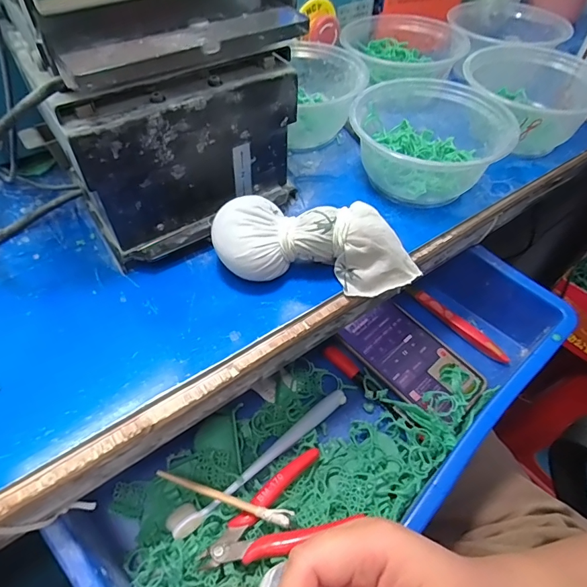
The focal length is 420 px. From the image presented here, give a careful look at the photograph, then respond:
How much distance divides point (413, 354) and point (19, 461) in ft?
1.108

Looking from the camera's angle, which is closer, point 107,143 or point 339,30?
point 107,143

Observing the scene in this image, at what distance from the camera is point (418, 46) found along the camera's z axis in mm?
509

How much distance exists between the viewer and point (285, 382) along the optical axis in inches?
16.23

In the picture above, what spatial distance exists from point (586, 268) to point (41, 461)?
28.57 inches

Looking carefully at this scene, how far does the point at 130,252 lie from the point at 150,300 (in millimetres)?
40

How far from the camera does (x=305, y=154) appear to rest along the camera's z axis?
41.9cm

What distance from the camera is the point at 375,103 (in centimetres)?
39.3

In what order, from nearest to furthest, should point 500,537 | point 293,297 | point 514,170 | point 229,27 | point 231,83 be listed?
1. point 229,27
2. point 231,83
3. point 293,297
4. point 500,537
5. point 514,170

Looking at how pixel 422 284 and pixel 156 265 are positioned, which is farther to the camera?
pixel 422 284

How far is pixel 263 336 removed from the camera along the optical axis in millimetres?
289

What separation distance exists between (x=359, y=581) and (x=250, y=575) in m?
0.158

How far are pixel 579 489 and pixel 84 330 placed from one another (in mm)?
529

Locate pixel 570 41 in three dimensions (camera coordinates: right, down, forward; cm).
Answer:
(38.2, -34.8, 58.0)

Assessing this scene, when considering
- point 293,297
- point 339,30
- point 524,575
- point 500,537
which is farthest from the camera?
point 339,30

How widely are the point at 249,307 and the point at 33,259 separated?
0.176 meters

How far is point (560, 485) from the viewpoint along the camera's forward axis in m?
0.477

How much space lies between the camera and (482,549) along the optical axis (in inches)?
13.59

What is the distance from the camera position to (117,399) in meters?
0.258

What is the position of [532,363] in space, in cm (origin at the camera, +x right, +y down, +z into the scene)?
(20.1, 5.9, 35.4)

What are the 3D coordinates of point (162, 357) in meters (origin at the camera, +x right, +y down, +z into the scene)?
(-0.086, 0.042, 0.276)

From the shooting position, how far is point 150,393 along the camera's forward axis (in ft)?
0.853

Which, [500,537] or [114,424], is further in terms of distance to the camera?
[500,537]
